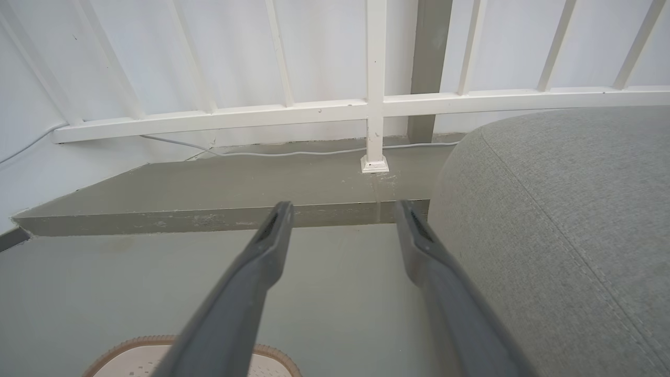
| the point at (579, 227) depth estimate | 18.1 cm |
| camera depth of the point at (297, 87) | 80.9 cm |
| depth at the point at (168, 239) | 65.5 cm |
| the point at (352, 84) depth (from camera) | 80.4 cm |
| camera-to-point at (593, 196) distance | 19.1 cm |
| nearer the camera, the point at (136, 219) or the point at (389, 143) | the point at (136, 219) |
